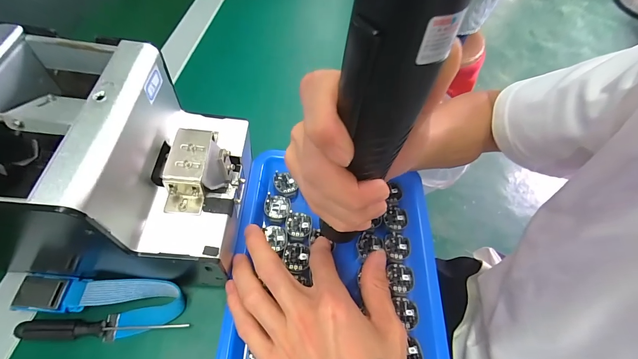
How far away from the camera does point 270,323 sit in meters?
0.21

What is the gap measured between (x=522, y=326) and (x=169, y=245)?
30.5cm

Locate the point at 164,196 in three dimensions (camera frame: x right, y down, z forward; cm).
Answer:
(-10.9, 1.2, 21.7)

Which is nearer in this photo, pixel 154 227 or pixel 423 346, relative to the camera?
pixel 154 227

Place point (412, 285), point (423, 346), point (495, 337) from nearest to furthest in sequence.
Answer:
point (423, 346) → point (412, 285) → point (495, 337)

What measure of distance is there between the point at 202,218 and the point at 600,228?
29.6 centimetres

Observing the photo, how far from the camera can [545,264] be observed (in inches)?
10.44

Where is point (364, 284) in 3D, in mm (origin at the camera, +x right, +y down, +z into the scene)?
(34, 80, 234)

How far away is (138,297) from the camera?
9.74 inches

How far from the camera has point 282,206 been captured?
300mm

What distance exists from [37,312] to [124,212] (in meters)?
0.12

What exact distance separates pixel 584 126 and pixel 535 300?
152 millimetres

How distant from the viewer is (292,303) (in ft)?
0.68

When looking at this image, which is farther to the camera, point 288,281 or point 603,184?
point 603,184

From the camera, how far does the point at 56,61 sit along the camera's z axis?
0.21m

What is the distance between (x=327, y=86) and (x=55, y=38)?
191 millimetres

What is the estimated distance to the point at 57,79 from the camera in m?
0.22

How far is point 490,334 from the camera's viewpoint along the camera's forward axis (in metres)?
0.32

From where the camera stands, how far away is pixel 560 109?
0.27m

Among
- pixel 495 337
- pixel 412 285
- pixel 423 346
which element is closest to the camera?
pixel 423 346

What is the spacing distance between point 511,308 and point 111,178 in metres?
0.35

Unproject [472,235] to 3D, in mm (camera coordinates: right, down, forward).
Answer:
(650, 238, 1306)

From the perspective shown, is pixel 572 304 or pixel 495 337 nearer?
pixel 572 304
